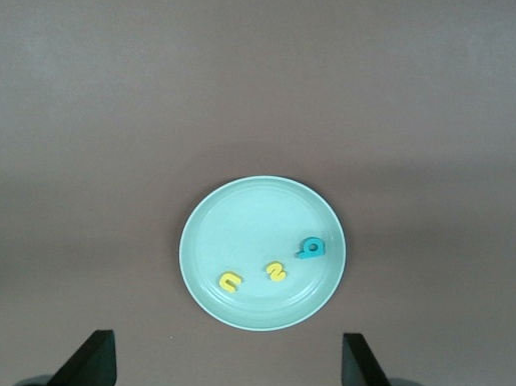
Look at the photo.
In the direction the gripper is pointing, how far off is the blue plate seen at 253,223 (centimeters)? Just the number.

31.1

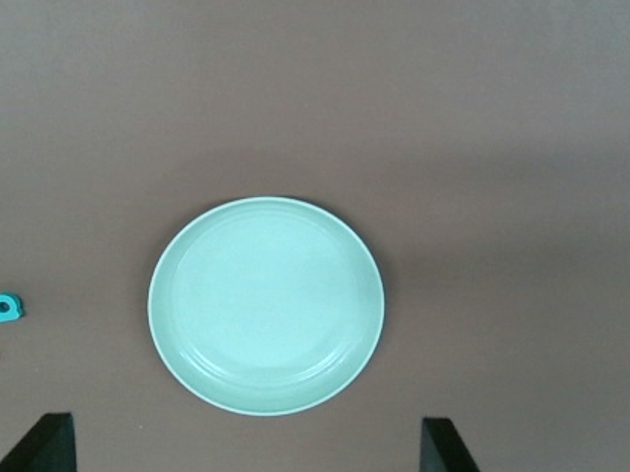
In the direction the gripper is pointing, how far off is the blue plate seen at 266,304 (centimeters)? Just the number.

34.6

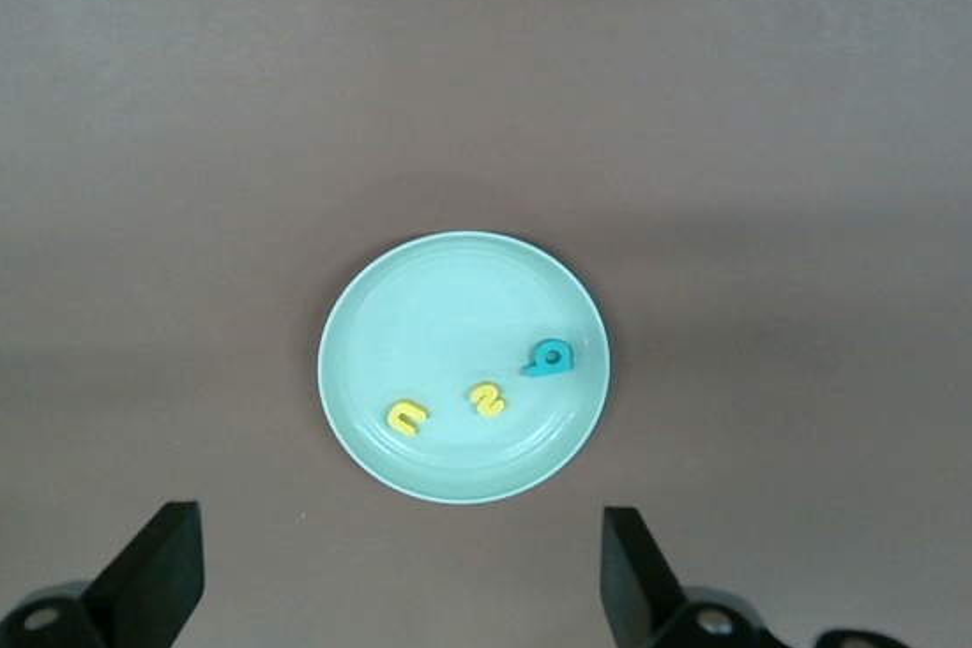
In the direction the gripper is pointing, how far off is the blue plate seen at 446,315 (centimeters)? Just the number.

31.3

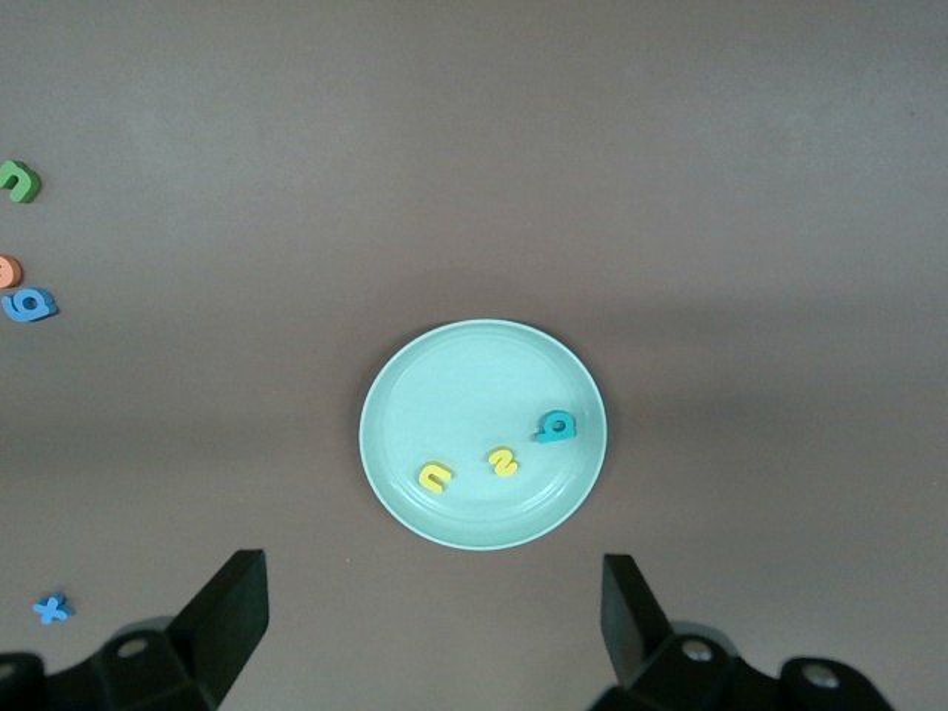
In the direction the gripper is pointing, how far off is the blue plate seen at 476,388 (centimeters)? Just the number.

30.8

